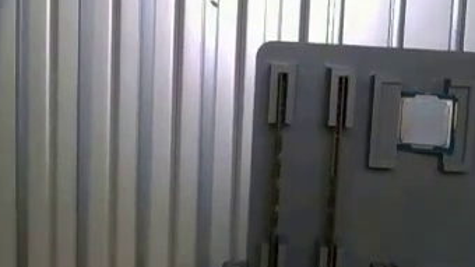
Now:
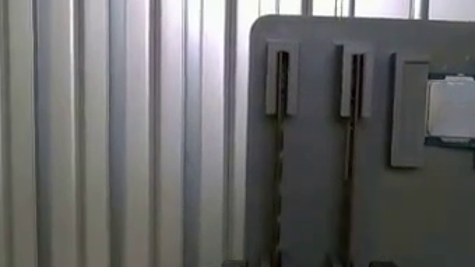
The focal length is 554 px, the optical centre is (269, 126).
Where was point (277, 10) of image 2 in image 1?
[279, 36]
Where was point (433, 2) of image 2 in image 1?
[407, 32]
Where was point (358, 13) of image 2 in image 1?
[345, 40]
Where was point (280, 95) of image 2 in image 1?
[279, 108]
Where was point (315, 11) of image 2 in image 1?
[309, 38]
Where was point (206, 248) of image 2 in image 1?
[216, 231]
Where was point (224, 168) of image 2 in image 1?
[232, 165]
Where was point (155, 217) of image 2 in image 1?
[175, 205]
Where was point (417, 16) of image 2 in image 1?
[393, 44]
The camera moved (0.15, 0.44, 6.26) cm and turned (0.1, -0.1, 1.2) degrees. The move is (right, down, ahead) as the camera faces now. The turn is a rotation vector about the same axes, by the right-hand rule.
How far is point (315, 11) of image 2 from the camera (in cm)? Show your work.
In image 1: (309, 38)
Lens distortion: small
Without the rotation = (309, 38) rotated by (-0.1, 0.1, -1.2) degrees = (308, 38)
Disparity in y = 38 − 11 = 27 px
Pixels from centre = 38 − 126 = -88 px
Depth = (focal length × move down − pixels from centre × move ahead) ÷ disparity = (554 × 0.44 − (-88) × 6.26) ÷ 27 = (243.76 − (-550.88)) ÷ 27 = 794.64 ÷ 27 = 29.4 cm
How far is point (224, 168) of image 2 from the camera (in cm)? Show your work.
In image 1: (232, 165)
Lens distortion: small
Without the rotation = (232, 165) rotated by (-0.1, 0.1, -1.2) degrees = (234, 167)
Disparity in x = 234 − 224 = 10 px
Pixels from centre = 234 − 269 = -35 px
Depth = (focal length × move right − pixels from centre × move ahead) ÷ disparity = (554 × 0.15 − (-35) × 6.26) ÷ 10 = (83.1 − (-219.1)) ÷ 10 = 302.2 ÷ 10 = 30.2 cm
